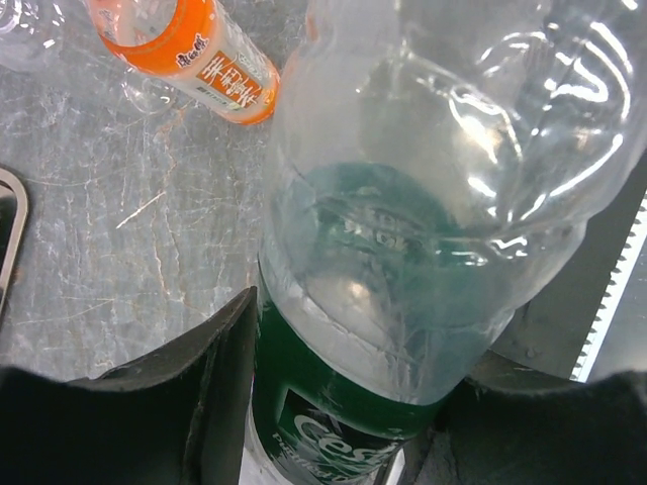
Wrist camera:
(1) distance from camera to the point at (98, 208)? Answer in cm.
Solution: 40.8 centimeters
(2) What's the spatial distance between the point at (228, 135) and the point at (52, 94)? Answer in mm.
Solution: 201 millimeters
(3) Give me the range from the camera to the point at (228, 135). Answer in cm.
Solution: 37.9 centimeters
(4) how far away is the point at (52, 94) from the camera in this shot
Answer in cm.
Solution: 40.8 centimeters
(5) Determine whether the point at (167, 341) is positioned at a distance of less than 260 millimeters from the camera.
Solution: no
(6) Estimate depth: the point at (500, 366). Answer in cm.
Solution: 7.8 centimeters
